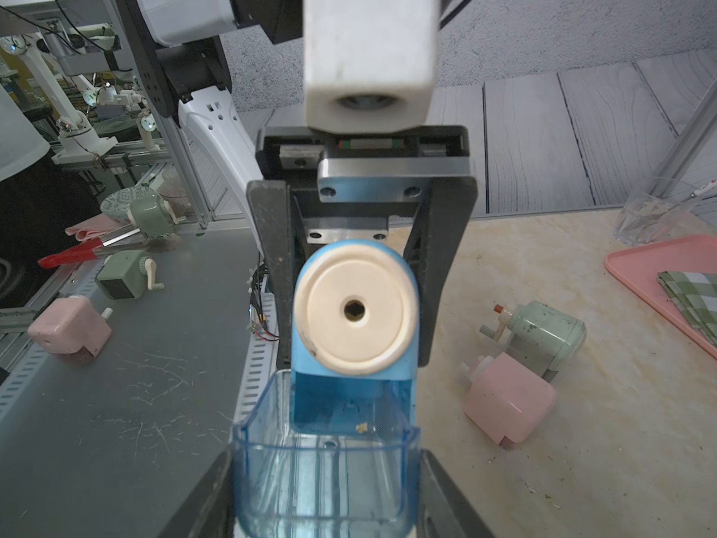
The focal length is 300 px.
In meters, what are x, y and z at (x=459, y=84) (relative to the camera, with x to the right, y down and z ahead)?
(0.177, -0.309, 0.584)

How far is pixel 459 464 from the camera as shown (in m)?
0.331

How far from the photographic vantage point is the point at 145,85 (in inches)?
12.58

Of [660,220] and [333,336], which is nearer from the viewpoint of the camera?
[333,336]

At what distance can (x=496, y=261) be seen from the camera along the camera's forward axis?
0.558m

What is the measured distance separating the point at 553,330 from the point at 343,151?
33.7cm

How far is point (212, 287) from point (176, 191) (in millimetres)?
286

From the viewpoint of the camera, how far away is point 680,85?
61.4 cm

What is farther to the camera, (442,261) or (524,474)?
(524,474)

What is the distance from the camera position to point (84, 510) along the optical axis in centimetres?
28.7

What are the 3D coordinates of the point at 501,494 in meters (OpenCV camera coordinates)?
(0.145, 0.216, 0.313)

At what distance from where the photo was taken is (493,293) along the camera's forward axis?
0.504m

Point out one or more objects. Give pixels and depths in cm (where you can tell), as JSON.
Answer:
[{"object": "clear tray", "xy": [325, 475]}, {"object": "blue sharpener", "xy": [355, 310], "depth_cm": 12.5}]

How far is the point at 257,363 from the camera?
0.414m

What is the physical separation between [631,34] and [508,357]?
57.3 centimetres

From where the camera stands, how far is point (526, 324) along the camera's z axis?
1.216 ft

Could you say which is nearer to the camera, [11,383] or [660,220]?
[11,383]

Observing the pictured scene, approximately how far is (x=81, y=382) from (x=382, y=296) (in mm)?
517
